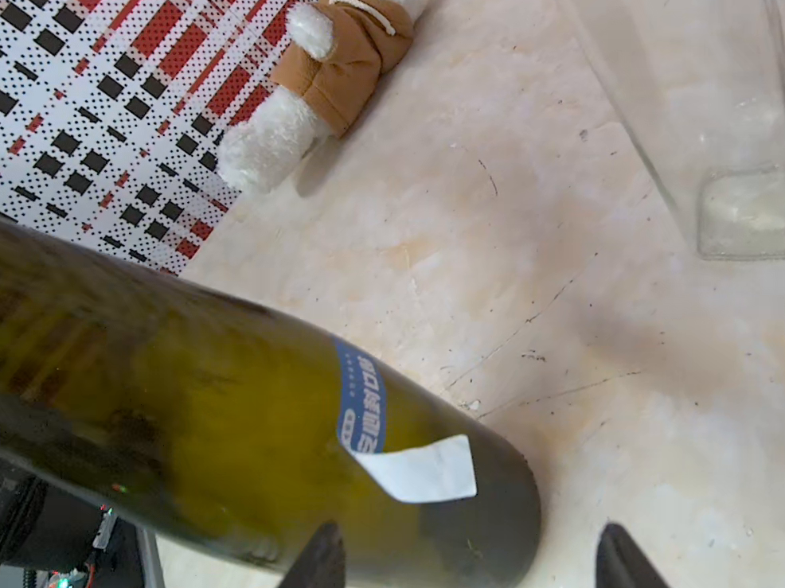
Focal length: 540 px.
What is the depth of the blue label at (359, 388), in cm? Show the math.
Physical size ≈ 3.3 cm
Endpoints: (358, 349), (363, 452)
Size in pixels = √((363 − 358)² + (452 − 349)²) = 103 px
Distance from the camera = focal length × physical size / size in pixels = 540 × 3.3 / 103 = 17.3 cm
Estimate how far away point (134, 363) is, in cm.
13.0
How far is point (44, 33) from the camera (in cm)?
59.5
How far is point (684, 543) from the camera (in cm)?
22.3
